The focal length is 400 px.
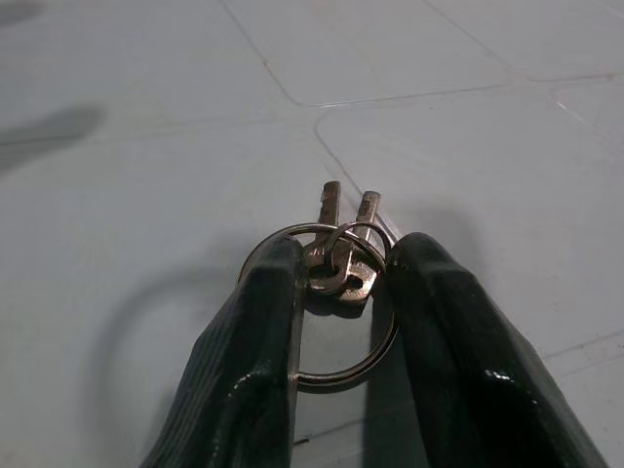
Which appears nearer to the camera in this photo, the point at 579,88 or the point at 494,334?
the point at 494,334

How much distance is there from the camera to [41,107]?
0.14m

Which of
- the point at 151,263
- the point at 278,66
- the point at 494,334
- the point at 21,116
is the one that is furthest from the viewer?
the point at 278,66

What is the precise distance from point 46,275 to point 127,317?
2.5cm

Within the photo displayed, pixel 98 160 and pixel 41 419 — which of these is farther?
pixel 98 160

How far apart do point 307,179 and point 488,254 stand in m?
0.06

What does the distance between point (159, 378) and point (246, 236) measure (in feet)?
0.13

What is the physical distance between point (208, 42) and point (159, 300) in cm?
12.3

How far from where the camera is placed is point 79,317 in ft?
0.31

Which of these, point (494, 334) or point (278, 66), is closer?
point (494, 334)

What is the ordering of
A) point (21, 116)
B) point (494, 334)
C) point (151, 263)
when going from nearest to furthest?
1. point (494, 334)
2. point (151, 263)
3. point (21, 116)

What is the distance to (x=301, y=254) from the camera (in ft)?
0.35

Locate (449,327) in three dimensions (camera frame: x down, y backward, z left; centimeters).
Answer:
(1.6, -6.5, -2.3)

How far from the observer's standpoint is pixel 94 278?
0.10 metres

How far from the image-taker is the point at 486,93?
0.17 metres

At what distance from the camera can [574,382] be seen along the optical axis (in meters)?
0.09

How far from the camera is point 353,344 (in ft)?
0.32

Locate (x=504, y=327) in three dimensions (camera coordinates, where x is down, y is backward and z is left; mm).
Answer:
(16, -66, -32)

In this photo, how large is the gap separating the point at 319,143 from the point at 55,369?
0.10 metres

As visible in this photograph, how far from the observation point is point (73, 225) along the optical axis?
0.11 metres

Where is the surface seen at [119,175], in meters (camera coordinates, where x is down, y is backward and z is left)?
(-0.016, -0.121, 0.058)

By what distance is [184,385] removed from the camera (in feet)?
0.21

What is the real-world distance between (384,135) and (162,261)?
0.09 m
